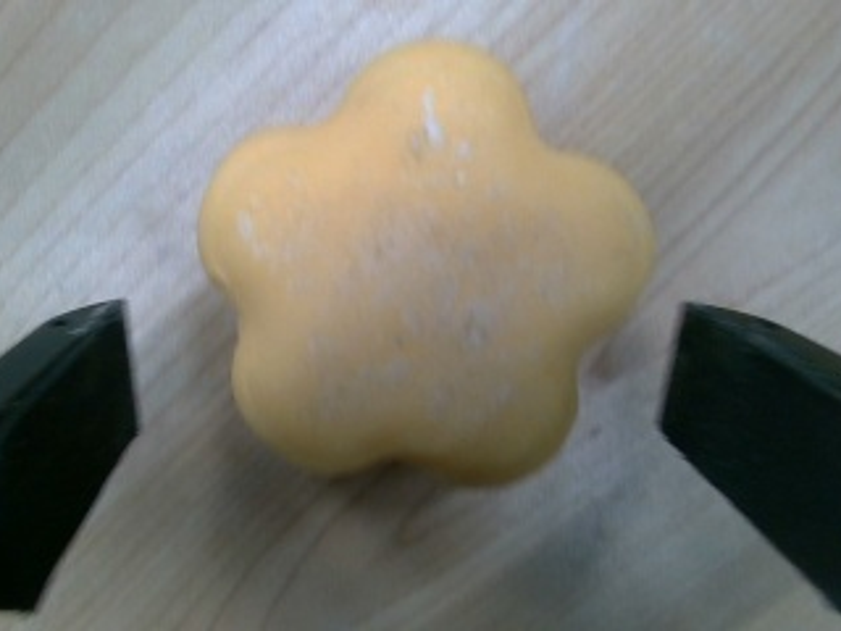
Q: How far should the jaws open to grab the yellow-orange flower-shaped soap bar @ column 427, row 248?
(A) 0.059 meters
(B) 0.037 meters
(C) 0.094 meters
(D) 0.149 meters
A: A
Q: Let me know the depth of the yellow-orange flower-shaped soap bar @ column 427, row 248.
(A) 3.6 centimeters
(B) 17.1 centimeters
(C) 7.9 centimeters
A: C
